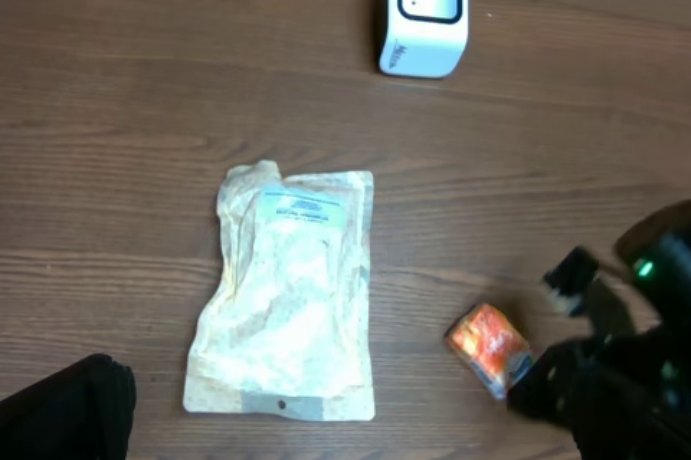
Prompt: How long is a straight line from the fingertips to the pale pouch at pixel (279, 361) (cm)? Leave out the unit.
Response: 30.6

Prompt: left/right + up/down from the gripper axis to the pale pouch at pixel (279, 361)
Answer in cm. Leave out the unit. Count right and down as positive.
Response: -5.5, 20.3

